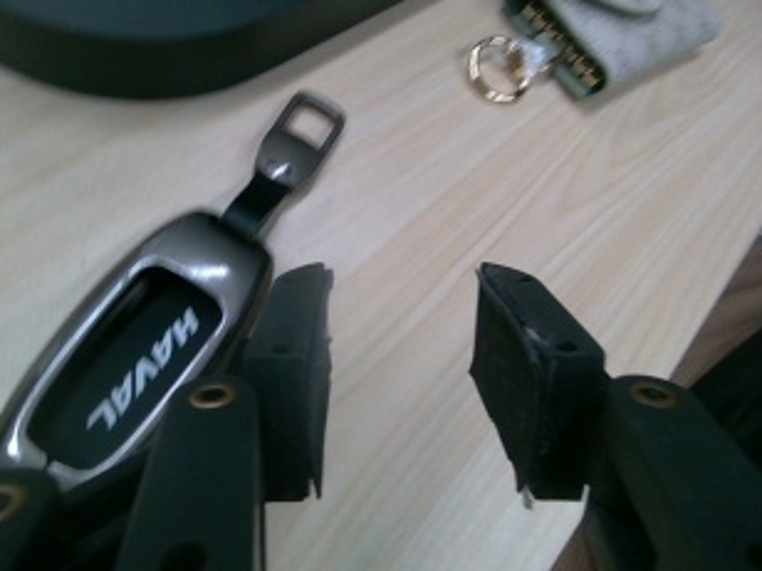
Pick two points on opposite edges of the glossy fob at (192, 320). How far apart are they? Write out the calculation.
Real size ≈ 3.8 cm
Opposite edges: (127, 255), (228, 357)
Apparent size = √((228 - 127)² + (357 - 255)²) = 144 px
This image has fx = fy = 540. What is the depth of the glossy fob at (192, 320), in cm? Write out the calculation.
Distance = focal length × real size / apparent size = 540 × 3.8 / 144 = 14.2 cm
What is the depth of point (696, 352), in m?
0.29
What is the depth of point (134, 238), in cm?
16.3
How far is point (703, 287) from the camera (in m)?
0.22
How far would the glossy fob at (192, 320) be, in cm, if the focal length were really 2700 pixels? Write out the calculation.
Distance = focal length × real size / apparent size = 2700 × 3.8 / 144 = 71.2 cm
